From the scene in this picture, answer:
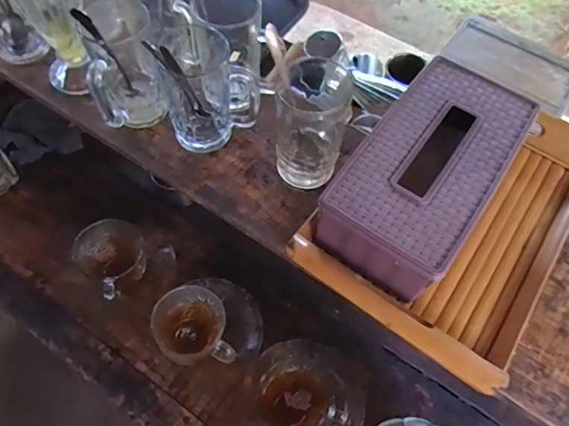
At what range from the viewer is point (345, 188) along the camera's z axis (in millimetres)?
405

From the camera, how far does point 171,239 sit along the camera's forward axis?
2.093ft

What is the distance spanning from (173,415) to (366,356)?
0.798 ft

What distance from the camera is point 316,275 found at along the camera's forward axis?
420mm

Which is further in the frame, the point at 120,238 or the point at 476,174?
the point at 120,238

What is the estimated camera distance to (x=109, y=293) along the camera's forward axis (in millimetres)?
536

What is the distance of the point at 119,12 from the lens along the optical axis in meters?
0.580

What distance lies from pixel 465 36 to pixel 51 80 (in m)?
0.922

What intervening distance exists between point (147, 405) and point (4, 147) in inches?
17.30

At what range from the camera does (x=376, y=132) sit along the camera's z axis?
1.440 feet

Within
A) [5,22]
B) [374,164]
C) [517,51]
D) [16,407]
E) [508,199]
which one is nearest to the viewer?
[374,164]

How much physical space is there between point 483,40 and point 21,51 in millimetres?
976

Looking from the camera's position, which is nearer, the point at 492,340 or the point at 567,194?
the point at 492,340

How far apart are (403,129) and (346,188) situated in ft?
0.308

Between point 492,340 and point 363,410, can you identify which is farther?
point 363,410

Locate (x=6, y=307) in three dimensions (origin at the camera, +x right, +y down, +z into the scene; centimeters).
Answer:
(-35.1, 11.9, 57.5)

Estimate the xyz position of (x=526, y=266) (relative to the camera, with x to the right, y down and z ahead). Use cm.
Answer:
(25.1, 5.5, 47.2)

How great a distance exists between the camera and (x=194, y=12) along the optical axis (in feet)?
1.600

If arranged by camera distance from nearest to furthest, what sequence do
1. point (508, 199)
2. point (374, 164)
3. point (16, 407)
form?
point (374, 164)
point (508, 199)
point (16, 407)

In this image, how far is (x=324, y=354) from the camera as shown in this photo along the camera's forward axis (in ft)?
1.869

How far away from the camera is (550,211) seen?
506mm

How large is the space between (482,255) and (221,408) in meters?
0.339

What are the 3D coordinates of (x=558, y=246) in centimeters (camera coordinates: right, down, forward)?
(28.7, 3.5, 47.7)
